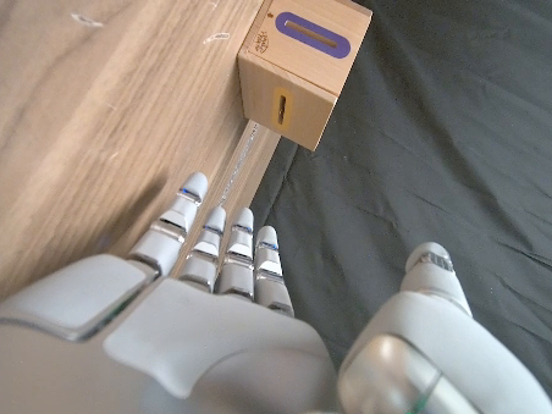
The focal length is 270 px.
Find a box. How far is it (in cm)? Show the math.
Pixel: (303, 42)
Opposite edges: (246, 38), (343, 81)
Apparent size = sqrt((343 - 246)^2 + (81 - 38)^2) = 106 px
True size ≈ 8.6 cm
Depth = focal length * true size / apparent size = 270 * 8.6 / 106 = 21.9 cm
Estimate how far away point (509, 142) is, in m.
0.724
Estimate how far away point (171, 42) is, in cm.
14.0
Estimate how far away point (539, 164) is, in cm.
71.6
